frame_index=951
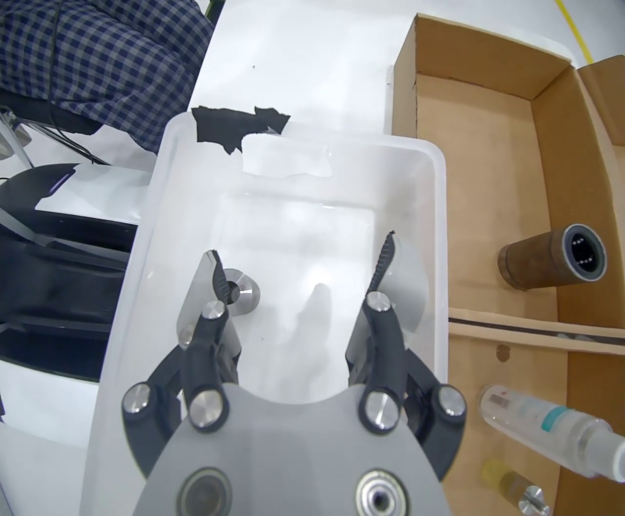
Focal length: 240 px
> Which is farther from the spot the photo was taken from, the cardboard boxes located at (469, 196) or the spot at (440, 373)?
the cardboard boxes located at (469, 196)
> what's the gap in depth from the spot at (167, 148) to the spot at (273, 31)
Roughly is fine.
159 mm
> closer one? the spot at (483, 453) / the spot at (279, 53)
the spot at (483, 453)
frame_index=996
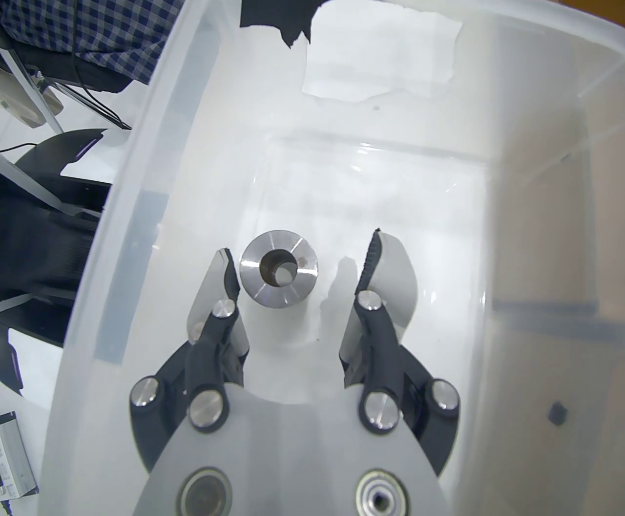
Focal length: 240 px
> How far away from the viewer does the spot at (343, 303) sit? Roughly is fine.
157 mm
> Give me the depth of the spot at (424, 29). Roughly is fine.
92 mm
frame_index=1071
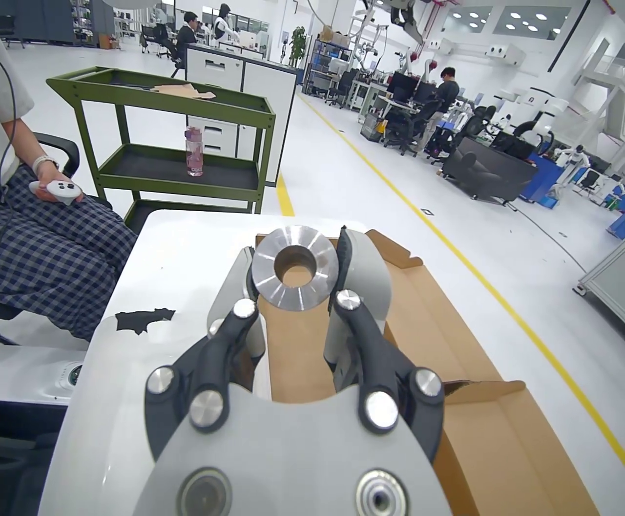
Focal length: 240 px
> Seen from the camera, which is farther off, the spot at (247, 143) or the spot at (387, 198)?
the spot at (387, 198)
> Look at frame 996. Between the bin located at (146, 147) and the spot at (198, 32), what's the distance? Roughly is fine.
53 mm
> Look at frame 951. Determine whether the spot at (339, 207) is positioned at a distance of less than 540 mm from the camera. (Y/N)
Y
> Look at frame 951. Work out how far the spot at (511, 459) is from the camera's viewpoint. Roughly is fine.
205 mm
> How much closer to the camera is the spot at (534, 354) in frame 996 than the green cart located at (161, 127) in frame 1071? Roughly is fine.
2359 mm
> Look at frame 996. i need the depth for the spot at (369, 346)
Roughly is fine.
74 mm
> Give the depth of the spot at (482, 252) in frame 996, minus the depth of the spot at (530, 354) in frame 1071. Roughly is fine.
-1154 mm
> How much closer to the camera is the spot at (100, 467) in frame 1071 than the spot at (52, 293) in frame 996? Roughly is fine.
194 mm
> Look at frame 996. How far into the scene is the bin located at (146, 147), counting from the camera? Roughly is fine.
76 mm
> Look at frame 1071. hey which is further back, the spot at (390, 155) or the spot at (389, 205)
the spot at (390, 155)
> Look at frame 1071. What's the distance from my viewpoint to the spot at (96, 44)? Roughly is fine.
4395 mm
